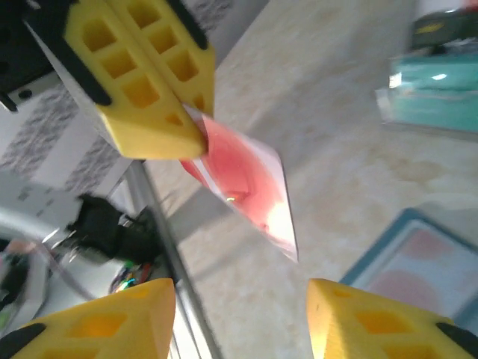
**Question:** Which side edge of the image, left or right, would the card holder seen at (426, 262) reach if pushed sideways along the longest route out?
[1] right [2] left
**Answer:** 2

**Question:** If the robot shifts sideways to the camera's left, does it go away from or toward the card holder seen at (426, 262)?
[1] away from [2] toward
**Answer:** 1

